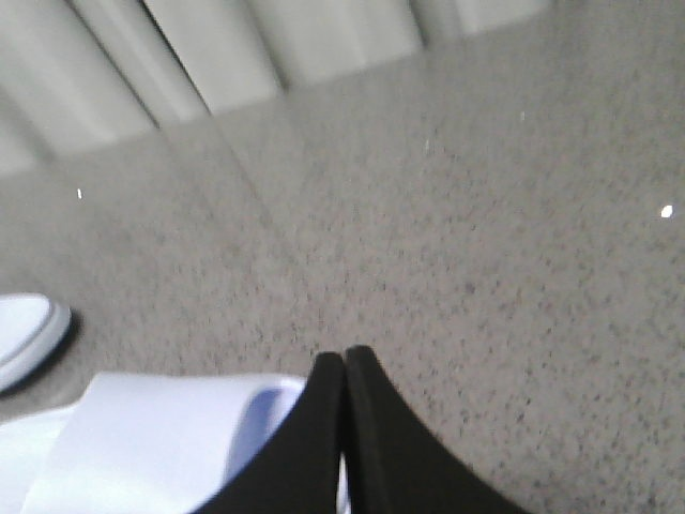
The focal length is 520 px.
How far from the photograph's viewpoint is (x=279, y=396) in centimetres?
24.9

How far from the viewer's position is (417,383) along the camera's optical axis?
0.251 m

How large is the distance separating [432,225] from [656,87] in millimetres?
184

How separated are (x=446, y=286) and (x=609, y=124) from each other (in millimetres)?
164

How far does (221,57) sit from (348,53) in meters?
0.141

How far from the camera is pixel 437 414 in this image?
0.775ft

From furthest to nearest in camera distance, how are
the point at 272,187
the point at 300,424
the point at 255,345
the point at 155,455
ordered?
the point at 272,187 → the point at 255,345 → the point at 155,455 → the point at 300,424

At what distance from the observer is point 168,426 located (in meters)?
0.224

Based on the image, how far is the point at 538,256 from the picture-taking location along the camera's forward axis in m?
0.284

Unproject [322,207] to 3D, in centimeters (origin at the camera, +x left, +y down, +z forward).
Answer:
(1.8, -2.9, 39.1)

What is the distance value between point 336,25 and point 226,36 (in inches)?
4.72

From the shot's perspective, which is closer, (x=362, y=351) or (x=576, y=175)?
(x=362, y=351)

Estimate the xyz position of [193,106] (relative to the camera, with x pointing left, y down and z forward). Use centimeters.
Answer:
(18.3, -16.6, 62.7)

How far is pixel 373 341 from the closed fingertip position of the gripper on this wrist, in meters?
0.165

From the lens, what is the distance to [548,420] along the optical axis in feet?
0.714

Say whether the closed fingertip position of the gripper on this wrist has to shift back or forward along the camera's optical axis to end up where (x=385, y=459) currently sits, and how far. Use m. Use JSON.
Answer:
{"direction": "back", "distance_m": 0.045}

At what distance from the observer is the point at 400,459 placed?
0.072 meters

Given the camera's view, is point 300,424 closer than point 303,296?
Yes

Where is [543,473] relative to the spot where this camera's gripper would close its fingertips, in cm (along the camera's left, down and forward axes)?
(-7.5, 5.6, 8.6)

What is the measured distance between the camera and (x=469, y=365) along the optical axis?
249 mm

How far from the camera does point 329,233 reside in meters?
0.364

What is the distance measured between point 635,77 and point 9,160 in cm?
73.8

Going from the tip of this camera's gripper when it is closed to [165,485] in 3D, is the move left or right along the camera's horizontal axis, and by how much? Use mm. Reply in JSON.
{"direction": "left", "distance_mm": 70}

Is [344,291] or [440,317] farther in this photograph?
[344,291]

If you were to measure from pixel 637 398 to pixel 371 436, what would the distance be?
177 millimetres

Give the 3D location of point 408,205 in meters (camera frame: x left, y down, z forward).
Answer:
(-0.042, -0.028, 0.357)

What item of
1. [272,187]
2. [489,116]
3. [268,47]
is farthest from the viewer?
[268,47]
